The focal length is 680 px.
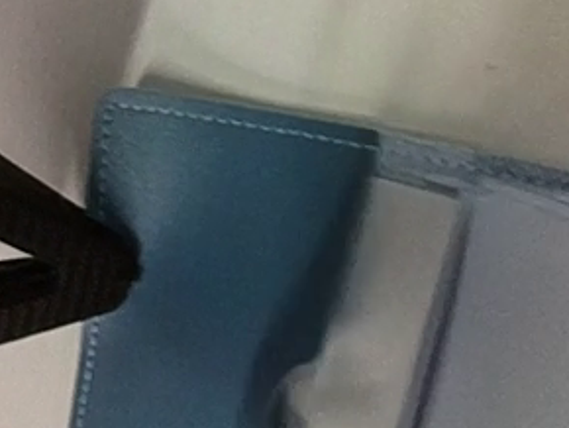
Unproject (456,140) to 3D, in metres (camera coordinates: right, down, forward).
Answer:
(0.029, -0.012, 0.111)

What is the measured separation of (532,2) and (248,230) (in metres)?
0.07

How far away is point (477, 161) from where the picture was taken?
107mm

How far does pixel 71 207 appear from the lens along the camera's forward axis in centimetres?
12.5

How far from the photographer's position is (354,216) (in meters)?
0.11

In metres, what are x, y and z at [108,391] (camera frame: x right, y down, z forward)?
(-0.039, 0.039, 0.142)

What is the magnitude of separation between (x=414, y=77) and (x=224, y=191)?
1.61 inches

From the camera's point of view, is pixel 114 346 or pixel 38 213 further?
pixel 114 346

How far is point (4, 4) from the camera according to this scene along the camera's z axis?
0.542 ft

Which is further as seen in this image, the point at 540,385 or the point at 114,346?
the point at 114,346

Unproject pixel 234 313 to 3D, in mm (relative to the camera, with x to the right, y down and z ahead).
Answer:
(-9, 19, 126)

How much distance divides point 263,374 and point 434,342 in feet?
0.11

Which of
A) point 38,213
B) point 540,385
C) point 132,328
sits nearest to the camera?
point 540,385

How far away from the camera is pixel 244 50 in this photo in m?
0.13

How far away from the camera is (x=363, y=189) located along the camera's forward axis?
0.11 meters

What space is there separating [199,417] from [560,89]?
0.09 meters

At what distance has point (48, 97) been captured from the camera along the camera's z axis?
15.7cm

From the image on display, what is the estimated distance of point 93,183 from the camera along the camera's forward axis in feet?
0.47

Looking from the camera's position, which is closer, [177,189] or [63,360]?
[177,189]

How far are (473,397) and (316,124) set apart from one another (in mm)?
54

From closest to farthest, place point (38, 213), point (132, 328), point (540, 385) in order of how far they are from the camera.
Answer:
point (540, 385)
point (38, 213)
point (132, 328)

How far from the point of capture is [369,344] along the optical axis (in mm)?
113

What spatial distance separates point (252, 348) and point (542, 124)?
0.07 metres
